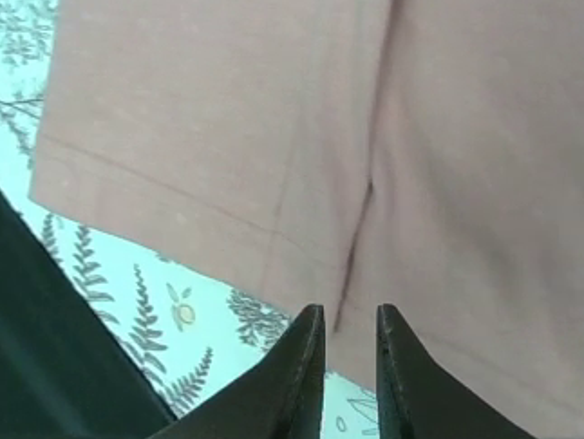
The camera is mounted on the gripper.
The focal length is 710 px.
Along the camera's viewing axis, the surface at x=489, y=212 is 203 mm out.
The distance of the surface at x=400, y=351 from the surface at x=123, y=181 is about 176 mm.
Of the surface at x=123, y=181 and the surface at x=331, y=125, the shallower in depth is the surface at x=331, y=125.
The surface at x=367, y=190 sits 220 mm from the camera.
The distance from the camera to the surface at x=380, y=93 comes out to 212 mm.
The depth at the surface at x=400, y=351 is 113 mm.
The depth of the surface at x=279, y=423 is 85 mm.
